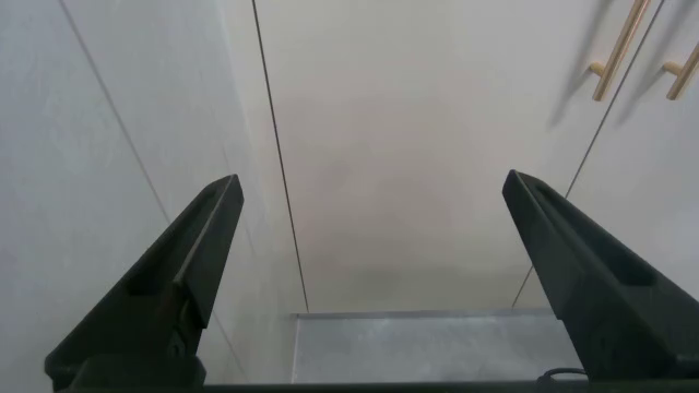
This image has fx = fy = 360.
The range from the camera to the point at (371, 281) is sixty-eight centimetres.
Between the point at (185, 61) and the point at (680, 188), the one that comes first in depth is the point at (185, 61).
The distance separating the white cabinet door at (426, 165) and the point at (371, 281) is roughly twenty-eight centimetres.
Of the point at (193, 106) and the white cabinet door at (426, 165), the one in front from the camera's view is the point at (193, 106).
